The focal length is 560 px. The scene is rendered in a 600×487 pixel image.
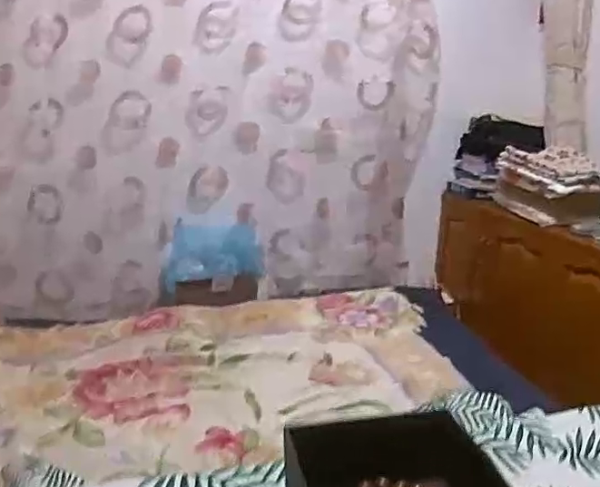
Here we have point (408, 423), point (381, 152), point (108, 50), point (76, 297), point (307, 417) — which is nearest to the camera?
point (408, 423)

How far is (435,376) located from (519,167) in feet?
3.33

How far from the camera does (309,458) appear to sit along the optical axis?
38.0 centimetres

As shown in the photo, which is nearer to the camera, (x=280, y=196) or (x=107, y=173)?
(x=107, y=173)

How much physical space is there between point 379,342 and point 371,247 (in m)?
1.00

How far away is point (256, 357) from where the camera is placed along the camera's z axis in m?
1.27

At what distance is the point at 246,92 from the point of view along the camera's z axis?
2.12 m

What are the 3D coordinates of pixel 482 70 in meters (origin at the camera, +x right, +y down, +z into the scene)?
(0.763, -0.801, 2.318)

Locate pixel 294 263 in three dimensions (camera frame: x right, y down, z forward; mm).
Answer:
(-22, 81, 2295)

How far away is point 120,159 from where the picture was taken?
204.0 centimetres

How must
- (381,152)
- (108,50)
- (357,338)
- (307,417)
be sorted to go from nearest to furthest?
1. (307,417)
2. (357,338)
3. (108,50)
4. (381,152)

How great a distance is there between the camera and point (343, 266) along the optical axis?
2.33m

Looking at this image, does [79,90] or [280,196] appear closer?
[79,90]

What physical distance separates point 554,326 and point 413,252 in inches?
33.16

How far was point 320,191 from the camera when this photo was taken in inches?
89.19

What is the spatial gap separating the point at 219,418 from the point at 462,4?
2027 mm

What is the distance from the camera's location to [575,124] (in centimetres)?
206.2

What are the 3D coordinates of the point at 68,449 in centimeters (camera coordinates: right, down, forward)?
(-43.0, 34.0, 89.7)

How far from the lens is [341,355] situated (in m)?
1.29

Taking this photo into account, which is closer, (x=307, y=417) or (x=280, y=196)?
(x=307, y=417)

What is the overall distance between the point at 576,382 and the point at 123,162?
1783mm

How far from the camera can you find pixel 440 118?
234.0cm

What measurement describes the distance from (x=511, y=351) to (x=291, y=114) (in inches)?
49.16
